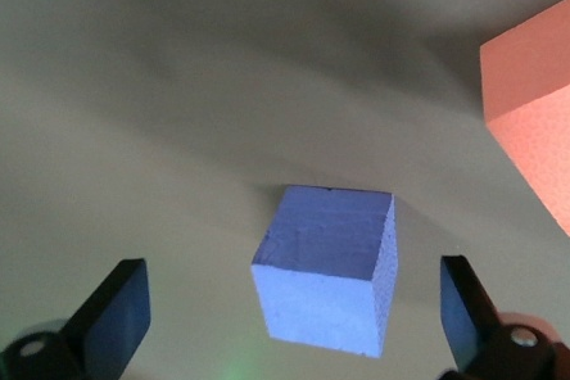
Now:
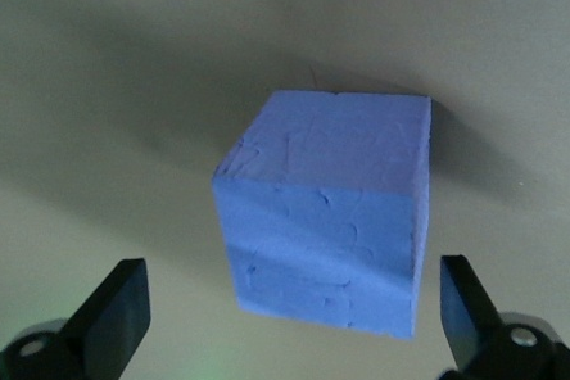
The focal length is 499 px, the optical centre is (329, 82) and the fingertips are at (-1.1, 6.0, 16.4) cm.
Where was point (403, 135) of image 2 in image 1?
[371, 230]
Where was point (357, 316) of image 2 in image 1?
[345, 342]
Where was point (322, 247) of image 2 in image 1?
[321, 306]
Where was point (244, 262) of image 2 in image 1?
[272, 311]
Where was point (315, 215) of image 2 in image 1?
[315, 289]
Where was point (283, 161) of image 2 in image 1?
[295, 251]
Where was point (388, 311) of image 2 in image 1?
[364, 340]
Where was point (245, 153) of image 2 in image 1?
[271, 244]
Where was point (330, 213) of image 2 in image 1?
[325, 288]
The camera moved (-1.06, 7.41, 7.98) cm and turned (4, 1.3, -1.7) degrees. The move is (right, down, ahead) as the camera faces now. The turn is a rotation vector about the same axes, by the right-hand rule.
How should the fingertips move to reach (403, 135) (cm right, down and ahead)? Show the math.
In image 1: (371, 230)
Lens distortion: small
Without the rotation = (371, 230) rotated by (-4, -1.3, 1.7) degrees = (355, 270)
Disparity in y = 270 - 135 = 135 px
Pixels from centre = 270 - 82 = 188 px
Depth = (focal length * move down - pixels from centre * move ahead) / disparity = (499 * 7.41 - 188 * 7.98) / 135 = (3697.59 - 1500.24) / 135 = 2197.35 / 135 = 16.3 cm
Right of the camera = (x - centre x) * depth / focal length = (403 - 329) * 16.3 / 499 = 2.4 cm
Down from the camera = (y - centre y) * depth / focal length = (135 - 82) * 16.3 / 499 = 1.7 cm
From the fingertips = (right, down, depth) - fingertips = (2.4, 1.7, 16.3) - (-1.1, 6.0, 16.4) = (3.5, -4.3, -0.1) cm
Between the fingers? no
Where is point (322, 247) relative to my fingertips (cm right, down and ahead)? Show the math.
In image 1: (321, 306)
Lens distortion: small
Without the rotation = (321, 306) rotated by (-4, -1.3, 1.7) degrees = (302, 349)
Disparity in y = 349 - 247 = 102 px
Pixels from centre = 349 - 82 = 267 px
Depth = (focal length * move down - pixels from centre * move ahead) / disparity = (499 * 7.41 - 267 * 7.98) / 102 = (3697.59 - 2130.66) / 102 = 1566.93 / 102 = 15.4 cm
Right of the camera = (x - centre x) * depth / focal length = (322 - 329) * 15.4 / 499 = -0.2 cm
Down from the camera = (y - centre y) * depth / focal length = (247 - 82) * 15.4 / 499 = 5.1 cm
From the fingertips = (right, down, depth) - fingertips = (-0.2, 5.1, 15.4) - (-1.1, 6.0, 16.4) = (0.9, -0.9, -1.0) cm
Between the fingers? yes
